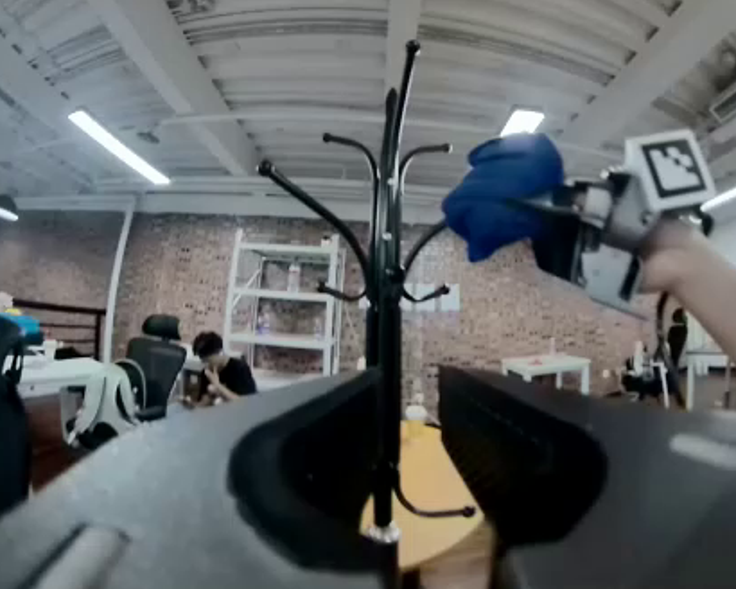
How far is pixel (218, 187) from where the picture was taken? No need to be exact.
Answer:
The camera is 2.68 m from pixel (218, 187).
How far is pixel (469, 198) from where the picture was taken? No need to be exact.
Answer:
The camera is 0.22 m from pixel (469, 198).
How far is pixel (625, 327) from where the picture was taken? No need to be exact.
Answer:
The camera is 2.72 m from pixel (625, 327).
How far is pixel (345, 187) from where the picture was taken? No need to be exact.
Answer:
The camera is 2.52 m from pixel (345, 187).
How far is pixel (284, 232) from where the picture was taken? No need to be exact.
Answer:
The camera is 2.90 m from pixel (284, 232).
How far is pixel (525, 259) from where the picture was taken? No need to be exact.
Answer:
The camera is 2.82 m from pixel (525, 259).
